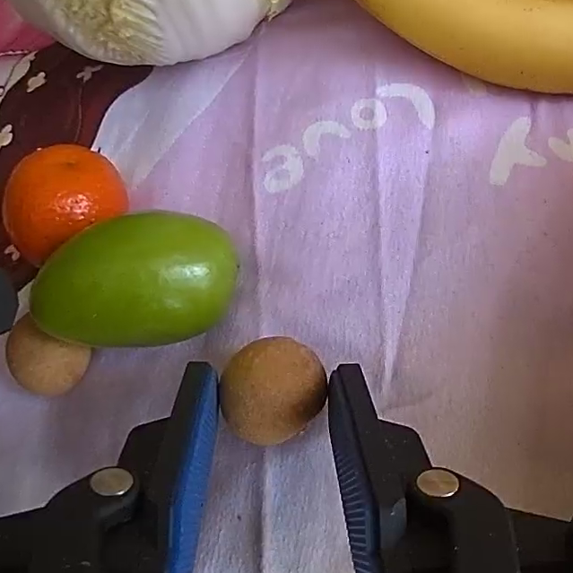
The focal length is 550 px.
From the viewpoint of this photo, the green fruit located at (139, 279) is 13.2 centimeters away.
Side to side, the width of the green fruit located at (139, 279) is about 3.4 centimeters.
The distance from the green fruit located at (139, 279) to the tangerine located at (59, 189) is 4.4 centimeters.
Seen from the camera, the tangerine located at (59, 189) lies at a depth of 15.4 centimeters.
